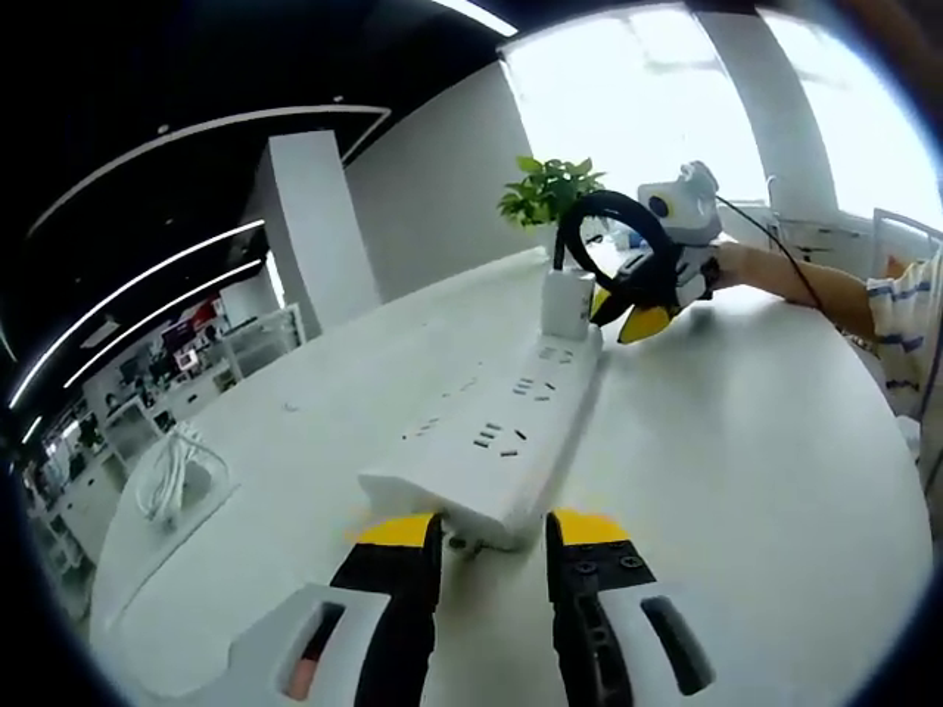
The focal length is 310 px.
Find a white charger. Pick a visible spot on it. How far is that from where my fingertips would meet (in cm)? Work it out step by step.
Where the fingertips would meet: pixel (479, 490), depth ≈ 12.4 cm
White charger: pixel (568, 301), depth ≈ 21.8 cm
Ahead = object depth - fingertip depth = 21.8 - 12.4 = 9.4 cm
Right of the fingertips ≈ 6.3 cm
Down from the fingertips ≈ -10.0 cm
Distance = √(ahead² + right² + down²) = √(9.4² + 6.3² + (-10.0)²) = 15.1 cm
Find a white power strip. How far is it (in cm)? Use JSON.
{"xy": [494, 441], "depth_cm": 13.9}
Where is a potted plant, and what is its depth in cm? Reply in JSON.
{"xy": [550, 187], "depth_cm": 80.4}
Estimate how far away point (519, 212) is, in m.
0.940
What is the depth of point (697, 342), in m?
0.227
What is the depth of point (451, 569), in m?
0.113
